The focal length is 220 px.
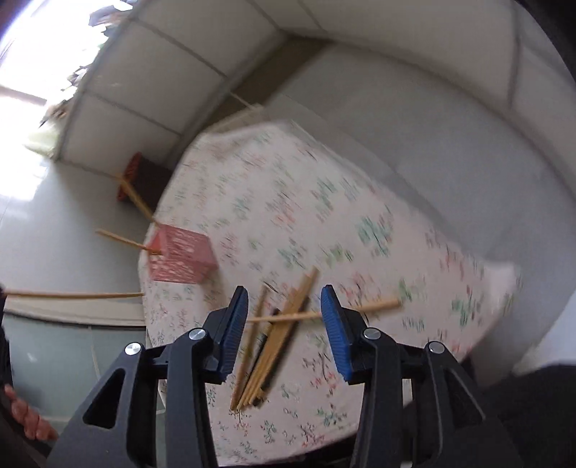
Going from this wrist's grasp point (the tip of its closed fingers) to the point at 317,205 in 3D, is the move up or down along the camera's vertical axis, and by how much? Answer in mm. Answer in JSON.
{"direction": "up", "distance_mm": 79}

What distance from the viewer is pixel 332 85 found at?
630 millimetres

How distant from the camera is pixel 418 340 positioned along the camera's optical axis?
17.7cm

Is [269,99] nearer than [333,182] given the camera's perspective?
No

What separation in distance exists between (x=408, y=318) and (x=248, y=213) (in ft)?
0.881

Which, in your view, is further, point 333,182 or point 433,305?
point 333,182

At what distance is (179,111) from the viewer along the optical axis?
0.934 metres

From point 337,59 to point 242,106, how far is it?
487 millimetres

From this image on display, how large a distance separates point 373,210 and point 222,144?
33.6cm

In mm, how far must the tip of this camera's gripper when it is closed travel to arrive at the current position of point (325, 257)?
138

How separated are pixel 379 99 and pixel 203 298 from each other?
69.1 centimetres

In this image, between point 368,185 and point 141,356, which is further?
point 368,185

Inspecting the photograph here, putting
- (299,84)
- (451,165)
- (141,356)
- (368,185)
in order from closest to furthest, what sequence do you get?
(141,356)
(368,185)
(451,165)
(299,84)

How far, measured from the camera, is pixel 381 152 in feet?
1.652

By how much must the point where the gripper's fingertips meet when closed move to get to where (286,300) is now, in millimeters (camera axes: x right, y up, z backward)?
(2, -44, -148)

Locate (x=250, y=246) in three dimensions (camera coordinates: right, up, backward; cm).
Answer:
(-5.1, -1.2, -33.1)

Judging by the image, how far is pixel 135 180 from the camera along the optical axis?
816 millimetres

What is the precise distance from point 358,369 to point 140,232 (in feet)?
3.689

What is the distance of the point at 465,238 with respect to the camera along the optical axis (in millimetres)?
359

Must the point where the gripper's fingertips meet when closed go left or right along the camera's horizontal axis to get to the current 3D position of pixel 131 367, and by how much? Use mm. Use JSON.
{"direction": "left", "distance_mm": 53}

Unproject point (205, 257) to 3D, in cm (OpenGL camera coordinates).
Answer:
(-13.0, -3.2, -35.4)

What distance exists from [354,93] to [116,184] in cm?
124.1

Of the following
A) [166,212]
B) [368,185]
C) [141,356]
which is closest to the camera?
[141,356]

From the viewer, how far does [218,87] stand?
0.948 m

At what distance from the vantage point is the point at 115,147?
33.38 inches

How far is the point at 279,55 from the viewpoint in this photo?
0.849 metres

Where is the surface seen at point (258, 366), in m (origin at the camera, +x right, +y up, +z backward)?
(-0.036, -0.181, -0.275)
